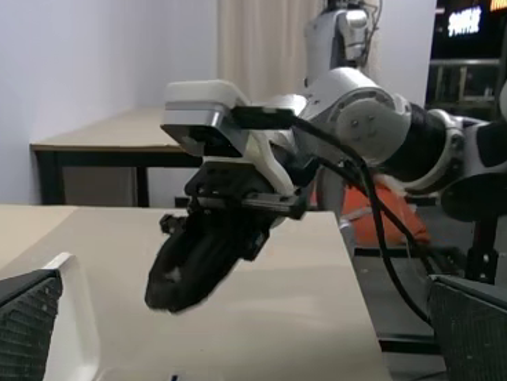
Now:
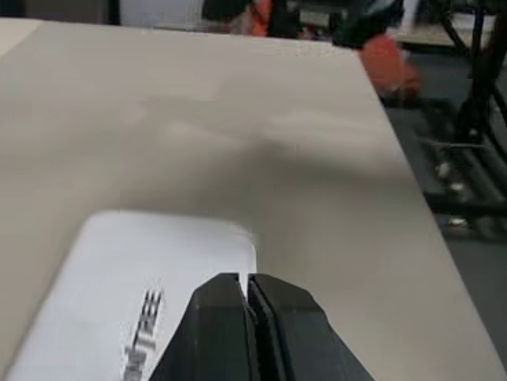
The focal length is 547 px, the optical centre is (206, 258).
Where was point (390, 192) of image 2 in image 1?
[349, 337]
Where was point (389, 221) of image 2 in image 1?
[345, 361]
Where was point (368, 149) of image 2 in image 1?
[336, 303]
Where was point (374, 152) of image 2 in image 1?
[340, 305]
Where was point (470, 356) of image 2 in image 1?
out of view
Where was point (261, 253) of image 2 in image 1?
out of view
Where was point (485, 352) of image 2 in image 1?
out of view
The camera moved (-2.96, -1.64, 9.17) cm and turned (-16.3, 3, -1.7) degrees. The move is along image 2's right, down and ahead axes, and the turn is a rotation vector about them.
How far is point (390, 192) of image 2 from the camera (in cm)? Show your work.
In image 1: (349, 337)
Lens distortion: small
With the camera's turn undone = (349, 337) rotated by (16.3, -3, 1.7) degrees = (318, 184)
Disparity in x = 318 - 390 = -72 px
Pixels from centre = 318 - 206 = 112 px
Depth = (focal length · move right - pixels from centre · move ahead) / disparity = (547 · (-2.96) - 112 · 9.17) / (-72) = (-1619.12 - 1027.04) / (-72) = -2646.16 / (-72) = 36.8 cm
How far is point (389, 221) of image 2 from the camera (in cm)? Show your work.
In image 1: (345, 361)
Lens distortion: small
With the camera's turn undone = (345, 361) rotated by (16.3, -3, 1.7) degrees = (312, 207)
Disparity in x = 312 - 389 = -77 px
Pixels from centre = 312 - 206 = 106 px
Depth = (focal length · move right - pixels from centre · move ahead) / disparity = (547 · (-2.96) - 106 · 9.17) / (-77) = (-1619.12 - 972.02) / (-77) = -2591.14 / (-77) = 33.7 cm
